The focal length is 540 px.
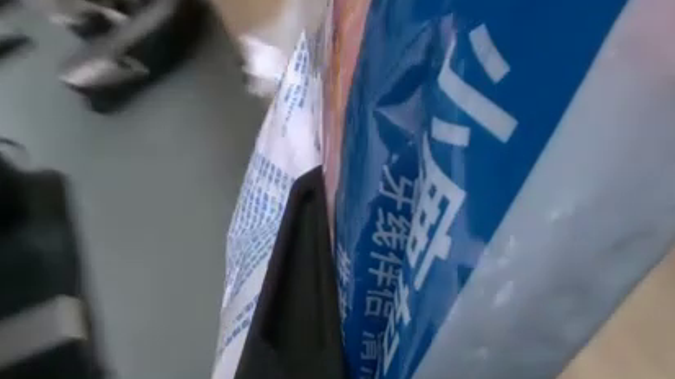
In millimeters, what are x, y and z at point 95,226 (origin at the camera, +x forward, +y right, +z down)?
(1670, -779, 118)

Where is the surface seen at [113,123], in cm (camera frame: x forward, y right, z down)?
(195.7, -83.5, -24.7)

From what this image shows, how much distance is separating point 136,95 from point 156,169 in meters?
0.427

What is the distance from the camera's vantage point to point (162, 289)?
4.764 ft

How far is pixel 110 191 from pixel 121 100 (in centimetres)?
40.9

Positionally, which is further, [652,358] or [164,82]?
[164,82]

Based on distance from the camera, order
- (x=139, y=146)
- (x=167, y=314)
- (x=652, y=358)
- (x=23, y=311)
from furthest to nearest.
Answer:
1. (x=139, y=146)
2. (x=167, y=314)
3. (x=23, y=311)
4. (x=652, y=358)

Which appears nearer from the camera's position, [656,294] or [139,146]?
[656,294]

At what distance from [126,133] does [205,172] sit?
1.446 feet

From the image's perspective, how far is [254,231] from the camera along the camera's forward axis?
0.460 feet

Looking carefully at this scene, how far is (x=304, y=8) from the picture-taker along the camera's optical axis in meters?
0.557

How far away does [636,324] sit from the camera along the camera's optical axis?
1.215 feet

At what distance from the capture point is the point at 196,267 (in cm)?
146.8

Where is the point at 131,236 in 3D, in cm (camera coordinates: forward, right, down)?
(160.2, -63.3, 14.3)

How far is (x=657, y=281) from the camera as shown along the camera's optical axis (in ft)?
1.252

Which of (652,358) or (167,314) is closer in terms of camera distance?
(652,358)

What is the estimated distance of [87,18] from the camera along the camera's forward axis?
194.9 cm

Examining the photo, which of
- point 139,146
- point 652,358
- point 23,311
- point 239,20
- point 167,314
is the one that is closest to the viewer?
point 652,358

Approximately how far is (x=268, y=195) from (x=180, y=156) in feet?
5.506

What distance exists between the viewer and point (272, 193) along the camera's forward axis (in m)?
0.136

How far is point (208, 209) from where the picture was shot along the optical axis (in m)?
1.574

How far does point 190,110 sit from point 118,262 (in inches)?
23.37

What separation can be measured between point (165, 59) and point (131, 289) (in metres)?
0.923
